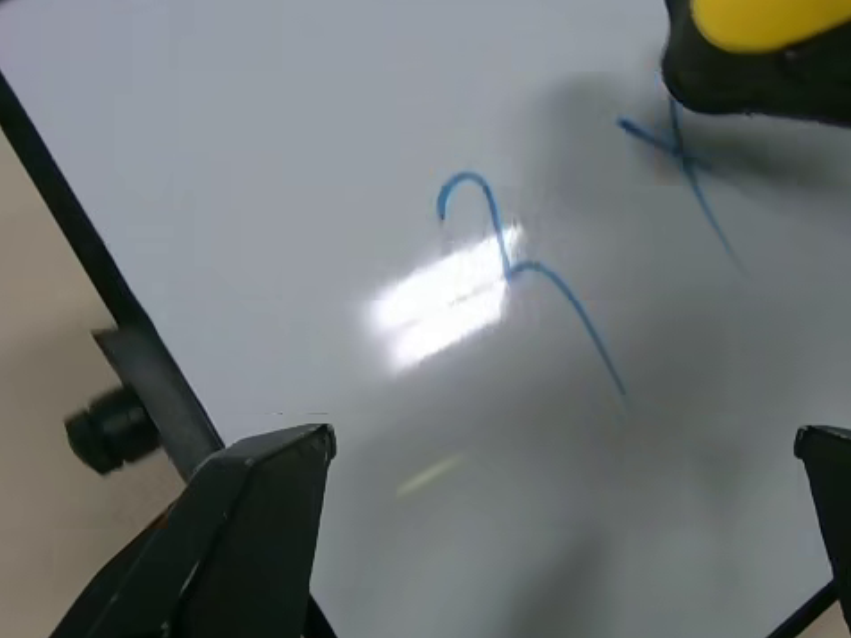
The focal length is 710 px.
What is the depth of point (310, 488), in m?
0.095
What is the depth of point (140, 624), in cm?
5.8
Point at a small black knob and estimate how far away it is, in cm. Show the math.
Position in the image: (111, 435)
Opposite edges: (76, 453), (145, 412)
Apparent size = sqrt((145 - 76)^2 + (453 - 412)^2) = 80 px
Actual size ≈ 1.4 cm
Distance = focal length * actual size / apparent size = 710 * 1.4 / 80 = 12.4 cm
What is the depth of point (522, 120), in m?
0.162
